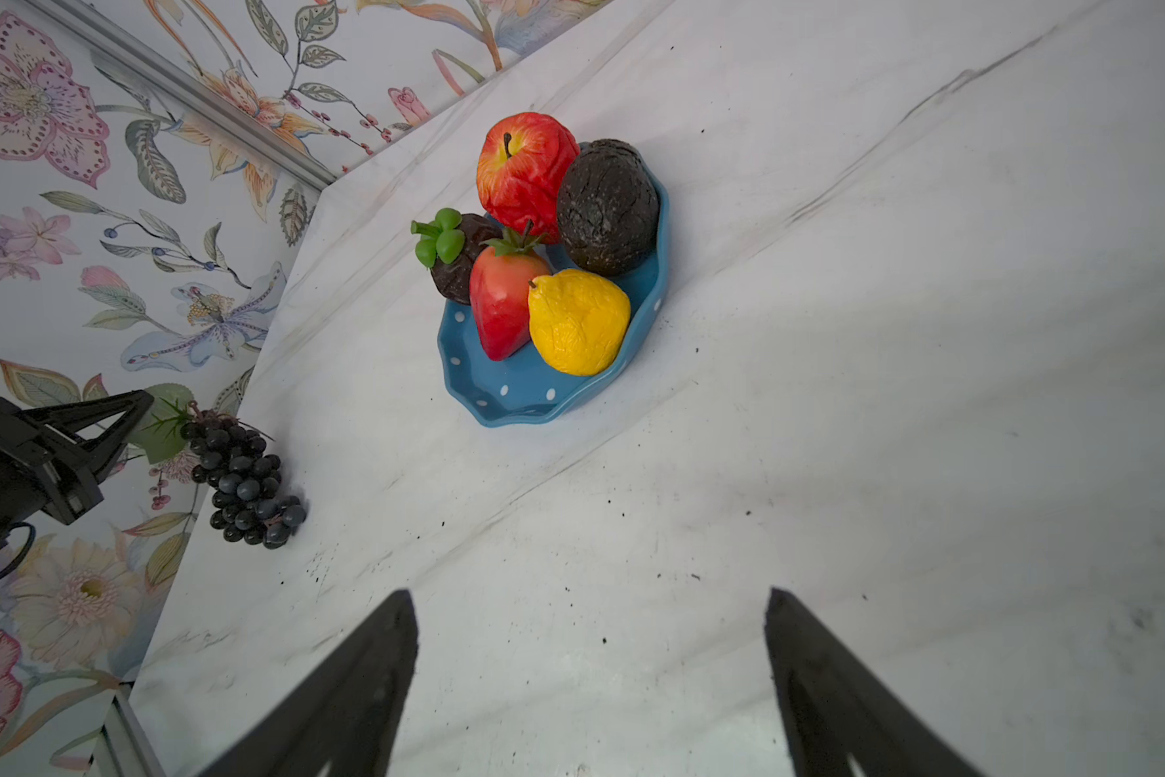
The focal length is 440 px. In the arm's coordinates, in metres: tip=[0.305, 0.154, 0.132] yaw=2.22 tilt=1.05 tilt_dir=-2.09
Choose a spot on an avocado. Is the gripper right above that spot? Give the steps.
Avocado: at (606, 202)
Where the gripper would land: (755, 617)
Offset right in the picture ≈ -0.027 m
Offset up in the picture ≈ 0.178 m
Picture right, in the arm's axes = (cos(yaw), sin(yaw)) = (cos(2.22), sin(2.22)) = (-0.605, 0.797)
Picture up, in the arm's axes = (-sin(yaw), cos(yaw)) = (-0.797, -0.605)
Move = offset right × picture right + offset up × picture up = -0.027 × (-0.605, 0.797) + 0.178 × (-0.797, -0.605) = (-0.126, -0.129) m
New position = tip + move = (0.305, 0.154) + (-0.126, -0.129) = (0.179, 0.025) m
Distance to move = √((-0.126)² + (-0.129)²) = 0.180 m
Lined up (within 0.02 m)? 0.180 ≥ 0.02, so no
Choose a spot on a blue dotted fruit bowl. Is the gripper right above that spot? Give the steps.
Blue dotted fruit bowl: at (514, 391)
Where the gripper would land: (755, 617)
Offset right in the picture ≈ -0.137 m
Offset up in the picture ≈ 0.125 m
Picture right, in the arm's axes = (cos(yaw), sin(yaw)) = (cos(2.22), sin(2.22)) = (-0.605, 0.797)
Picture up, in the arm's axes = (-sin(yaw), cos(yaw)) = (-0.797, -0.605)
Move = offset right × picture right + offset up × picture up = -0.137 × (-0.605, 0.797) + 0.125 × (-0.797, -0.605) = (-0.017, -0.185) m
New position = tip + move = (0.305, 0.154) + (-0.017, -0.185) = (0.288, -0.031) m
Distance to move = √((-0.017)² + (-0.185)²) = 0.186 m
Lined up (within 0.02 m)? 0.186 ≥ 0.02, so no
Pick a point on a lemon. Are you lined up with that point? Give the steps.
Lemon: at (579, 306)
Where the gripper would land: (755, 617)
Offset right in the picture ≈ -0.053 m
Offset up in the picture ≈ 0.134 m
Picture right, in the arm's axes = (cos(yaw), sin(yaw)) = (cos(2.22), sin(2.22)) = (-0.605, 0.797)
Picture up, in the arm's axes = (-sin(yaw), cos(yaw)) = (-0.797, -0.605)
Move = offset right × picture right + offset up × picture up = -0.053 × (-0.605, 0.797) + 0.134 × (-0.797, -0.605) = (-0.075, -0.123) m
New position = tip + move = (0.305, 0.154) + (-0.075, -0.123) = (0.230, 0.031) m
Distance to move = √((-0.075)² + (-0.123)²) = 0.144 m
Lined up (within 0.02 m)? 0.144 ≥ 0.02, so no
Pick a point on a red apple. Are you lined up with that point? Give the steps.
Red apple: at (527, 158)
Where the gripper would land: (755, 617)
Offset right in the picture ≈ -0.075 m
Offset up in the picture ≈ 0.227 m
Picture right, in the arm's axes = (cos(yaw), sin(yaw)) = (cos(2.22), sin(2.22)) = (-0.605, 0.797)
Picture up, in the arm's axes = (-sin(yaw), cos(yaw)) = (-0.797, -0.605)
Move = offset right × picture right + offset up × picture up = -0.075 × (-0.605, 0.797) + 0.227 × (-0.797, -0.605) = (-0.136, -0.197) m
New position = tip + move = (0.305, 0.154) + (-0.136, -0.197) = (0.169, -0.043) m
Distance to move = √((-0.136)² + (-0.197)²) = 0.239 m
Lined up (within 0.02 m)? 0.239 ≥ 0.02, so no
